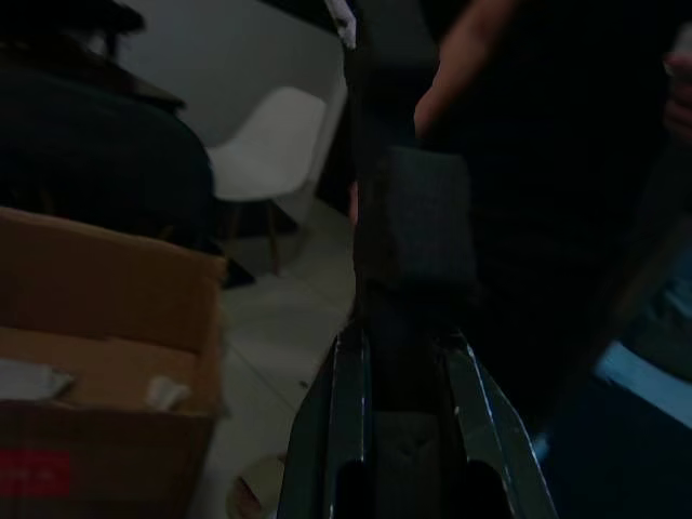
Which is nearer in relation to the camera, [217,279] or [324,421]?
[324,421]

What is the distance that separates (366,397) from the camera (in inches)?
2.95

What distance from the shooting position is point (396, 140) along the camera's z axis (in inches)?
4.94

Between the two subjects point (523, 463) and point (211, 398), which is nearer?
point (523, 463)

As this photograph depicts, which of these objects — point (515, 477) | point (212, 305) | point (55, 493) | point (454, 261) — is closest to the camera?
point (515, 477)

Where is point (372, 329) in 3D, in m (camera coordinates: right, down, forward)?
(0.004, 0.015, 0.094)

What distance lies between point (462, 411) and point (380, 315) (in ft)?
0.095

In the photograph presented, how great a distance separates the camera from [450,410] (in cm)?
7.4

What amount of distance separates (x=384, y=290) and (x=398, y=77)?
61 millimetres

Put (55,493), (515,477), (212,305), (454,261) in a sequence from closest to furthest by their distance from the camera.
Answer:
1. (515,477)
2. (454,261)
3. (55,493)
4. (212,305)

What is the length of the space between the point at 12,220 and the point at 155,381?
0.281 metres

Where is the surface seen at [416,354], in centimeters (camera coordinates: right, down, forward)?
(1.3, 1.9, 9.1)

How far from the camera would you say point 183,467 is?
0.439 metres

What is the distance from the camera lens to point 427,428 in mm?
76

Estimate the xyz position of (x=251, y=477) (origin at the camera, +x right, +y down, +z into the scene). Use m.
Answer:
(-0.197, 0.424, 0.864)

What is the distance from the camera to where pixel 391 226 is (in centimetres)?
9.6

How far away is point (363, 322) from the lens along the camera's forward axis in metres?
0.095

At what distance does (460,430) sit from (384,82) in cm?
9.1

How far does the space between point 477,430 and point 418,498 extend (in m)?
0.015

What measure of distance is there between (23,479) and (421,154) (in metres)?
0.476

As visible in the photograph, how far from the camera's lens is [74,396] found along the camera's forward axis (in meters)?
0.552

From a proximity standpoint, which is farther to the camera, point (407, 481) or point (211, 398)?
point (211, 398)

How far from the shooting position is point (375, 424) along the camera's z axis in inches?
3.00
